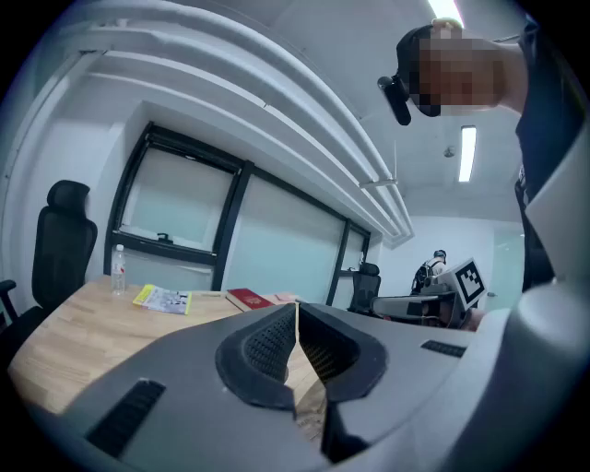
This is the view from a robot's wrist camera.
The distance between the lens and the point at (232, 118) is 78.8 centimetres.
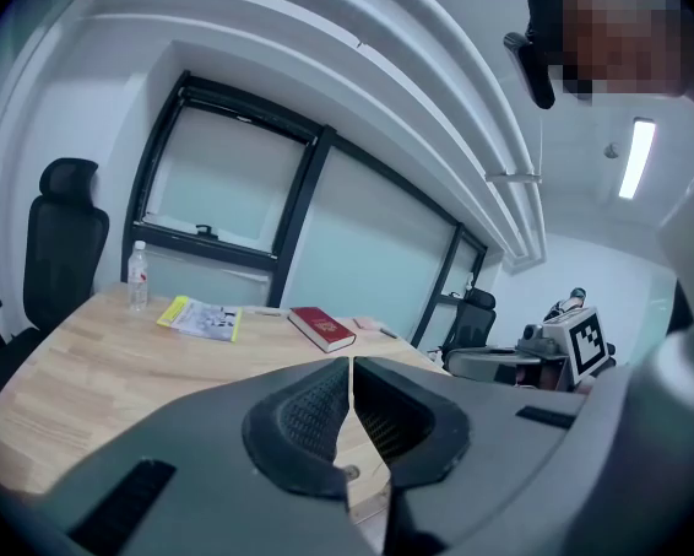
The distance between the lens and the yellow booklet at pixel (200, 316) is 55.6 centimetres.
